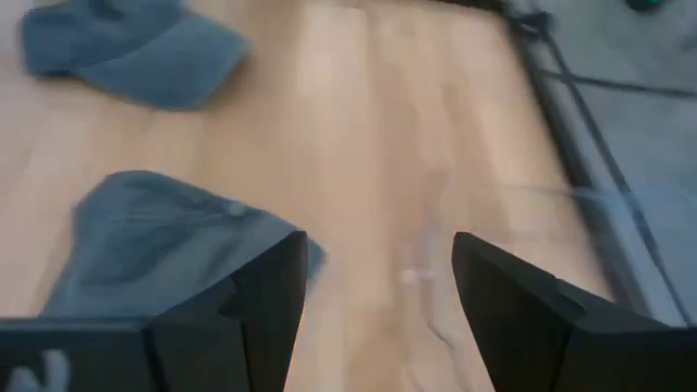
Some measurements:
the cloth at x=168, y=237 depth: 263 mm
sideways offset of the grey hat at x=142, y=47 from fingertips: Left by 214 mm
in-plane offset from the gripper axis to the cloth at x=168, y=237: Left by 144 mm, then down by 65 mm
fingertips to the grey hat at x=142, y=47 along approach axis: 282 mm
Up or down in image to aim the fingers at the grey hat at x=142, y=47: Up
